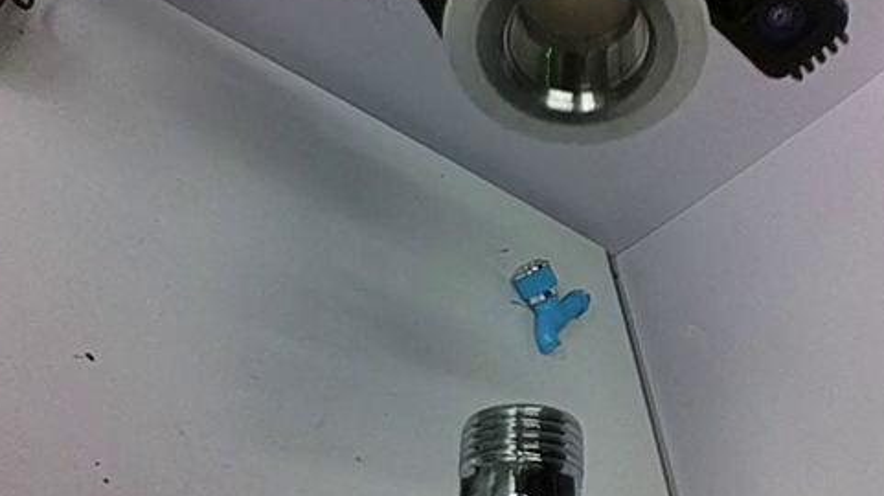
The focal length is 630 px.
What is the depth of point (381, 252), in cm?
50.4
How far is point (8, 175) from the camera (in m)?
0.287
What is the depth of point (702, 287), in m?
0.753
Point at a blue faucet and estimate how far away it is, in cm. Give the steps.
Position in the image: (535, 281)
Endpoints: (512, 282), (567, 325)
Size in pixels = √((567 - 512)² + (325 - 282)²) = 70 px
Real size ≈ 6.9 cm
Depth = focal length × real size / size in pixels = 630 × 6.9 / 70 = 62.1 cm
